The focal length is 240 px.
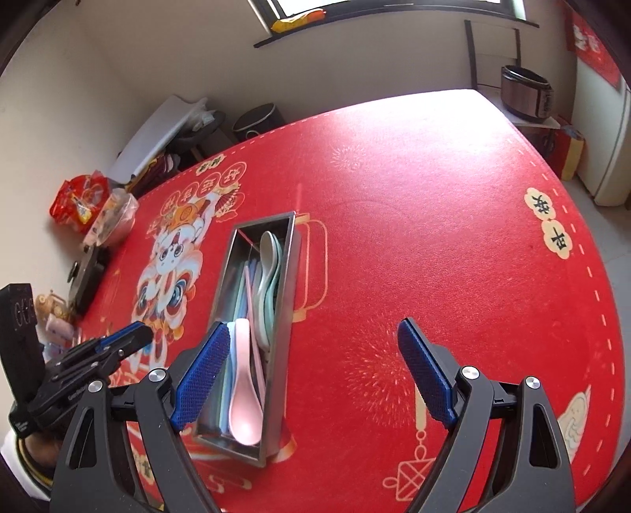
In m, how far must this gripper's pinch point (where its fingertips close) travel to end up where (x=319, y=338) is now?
0.126

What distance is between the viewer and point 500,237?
0.718 ft

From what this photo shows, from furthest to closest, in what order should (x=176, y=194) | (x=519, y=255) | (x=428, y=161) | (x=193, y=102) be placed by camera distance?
(x=193, y=102) > (x=176, y=194) > (x=428, y=161) > (x=519, y=255)

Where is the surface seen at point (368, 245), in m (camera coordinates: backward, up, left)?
(-0.282, 0.020, -0.067)

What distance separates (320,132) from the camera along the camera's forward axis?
448mm

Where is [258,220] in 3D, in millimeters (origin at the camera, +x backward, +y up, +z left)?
(-314, 55, 69)

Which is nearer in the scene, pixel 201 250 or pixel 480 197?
pixel 480 197

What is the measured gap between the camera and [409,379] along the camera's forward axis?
0.194 metres

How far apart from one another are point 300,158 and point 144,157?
0.888 meters

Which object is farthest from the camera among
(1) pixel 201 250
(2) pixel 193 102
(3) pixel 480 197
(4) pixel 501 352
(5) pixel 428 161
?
(2) pixel 193 102

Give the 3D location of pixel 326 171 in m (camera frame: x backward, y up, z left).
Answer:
(-0.377, 0.146, -0.026)

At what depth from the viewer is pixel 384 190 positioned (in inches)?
12.35

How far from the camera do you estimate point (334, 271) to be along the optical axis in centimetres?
28.2

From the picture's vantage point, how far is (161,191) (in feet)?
2.114

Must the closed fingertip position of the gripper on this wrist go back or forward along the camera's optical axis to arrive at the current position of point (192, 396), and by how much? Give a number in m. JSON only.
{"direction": "back", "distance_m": 0.056}

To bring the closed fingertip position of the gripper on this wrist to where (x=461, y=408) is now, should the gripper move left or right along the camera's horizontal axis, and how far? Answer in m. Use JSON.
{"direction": "right", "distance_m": 0.049}

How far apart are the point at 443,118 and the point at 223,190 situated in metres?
0.462

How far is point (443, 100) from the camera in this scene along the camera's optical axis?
37.6cm

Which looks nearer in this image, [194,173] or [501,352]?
[501,352]

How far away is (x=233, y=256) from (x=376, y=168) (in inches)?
9.61

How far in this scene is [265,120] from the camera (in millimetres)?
961

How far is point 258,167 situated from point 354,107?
0.255 metres

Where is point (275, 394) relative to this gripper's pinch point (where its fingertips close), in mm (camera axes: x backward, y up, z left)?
(-75, -87, 35)

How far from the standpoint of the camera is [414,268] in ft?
0.808

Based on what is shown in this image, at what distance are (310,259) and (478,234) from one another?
208mm

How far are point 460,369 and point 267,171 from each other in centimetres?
45.1

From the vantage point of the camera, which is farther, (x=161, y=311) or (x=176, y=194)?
(x=176, y=194)
